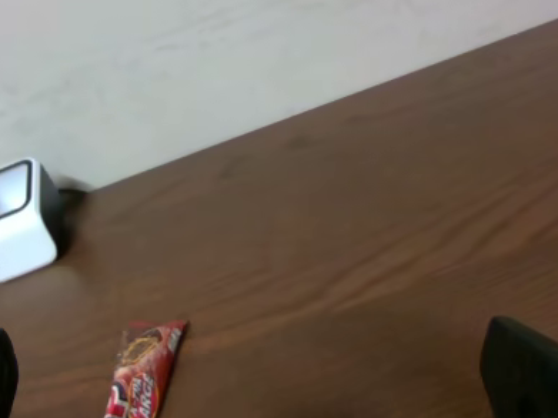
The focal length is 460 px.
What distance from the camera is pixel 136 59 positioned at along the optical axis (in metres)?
0.53

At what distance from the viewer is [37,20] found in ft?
1.61

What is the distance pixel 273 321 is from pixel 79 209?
1.179ft

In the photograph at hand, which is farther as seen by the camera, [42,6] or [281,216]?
[42,6]

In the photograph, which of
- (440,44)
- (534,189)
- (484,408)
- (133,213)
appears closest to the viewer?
(484,408)

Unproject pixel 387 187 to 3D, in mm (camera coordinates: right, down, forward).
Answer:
(94, -19, 417)

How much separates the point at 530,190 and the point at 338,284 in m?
0.16

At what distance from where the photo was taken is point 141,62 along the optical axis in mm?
536

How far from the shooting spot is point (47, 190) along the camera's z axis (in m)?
0.51

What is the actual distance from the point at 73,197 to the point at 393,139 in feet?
1.36

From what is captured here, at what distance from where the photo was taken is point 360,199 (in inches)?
16.29

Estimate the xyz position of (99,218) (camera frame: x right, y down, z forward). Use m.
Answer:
(-0.212, 0.012, 0.531)

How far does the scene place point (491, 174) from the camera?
0.39 m

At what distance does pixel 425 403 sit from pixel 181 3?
1.529 feet

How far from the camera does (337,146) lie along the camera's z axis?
1.655ft

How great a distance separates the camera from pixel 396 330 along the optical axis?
0.958 feet

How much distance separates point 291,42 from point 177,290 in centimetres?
33.8

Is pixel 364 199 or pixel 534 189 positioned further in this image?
pixel 364 199

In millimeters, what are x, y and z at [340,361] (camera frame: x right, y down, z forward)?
(36, 92, 284)

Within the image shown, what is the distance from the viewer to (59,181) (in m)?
0.59

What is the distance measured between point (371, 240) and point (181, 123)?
0.32m

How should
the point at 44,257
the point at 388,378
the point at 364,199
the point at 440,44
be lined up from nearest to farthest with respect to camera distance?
the point at 388,378
the point at 364,199
the point at 44,257
the point at 440,44

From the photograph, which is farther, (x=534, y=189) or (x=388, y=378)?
(x=534, y=189)
